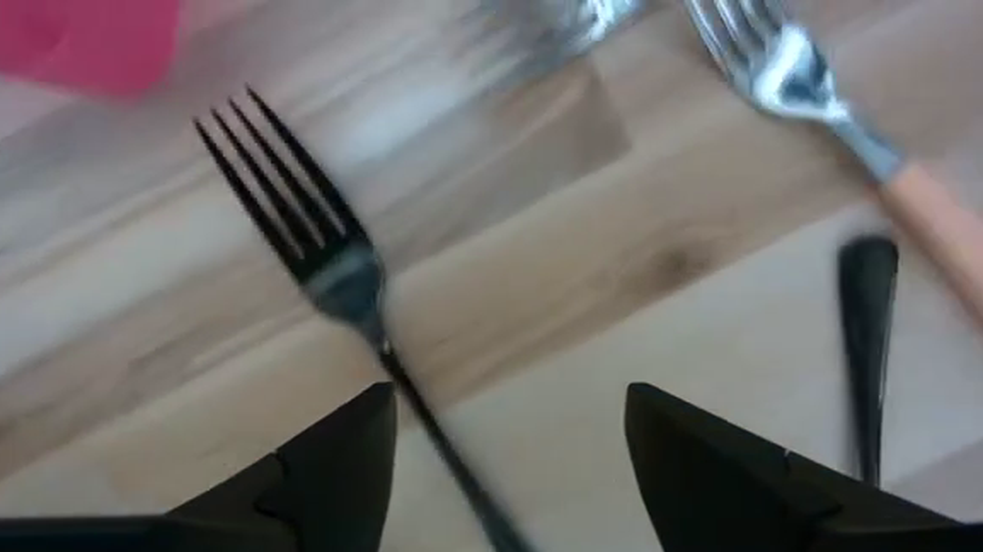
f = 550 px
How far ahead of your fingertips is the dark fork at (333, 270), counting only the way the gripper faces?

0.062 metres.

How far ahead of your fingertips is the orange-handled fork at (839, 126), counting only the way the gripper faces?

0.072 metres.

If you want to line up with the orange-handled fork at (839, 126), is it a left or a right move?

Right.

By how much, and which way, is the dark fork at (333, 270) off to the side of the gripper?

0.048 metres to the left.

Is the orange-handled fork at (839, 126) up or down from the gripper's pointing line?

Up.

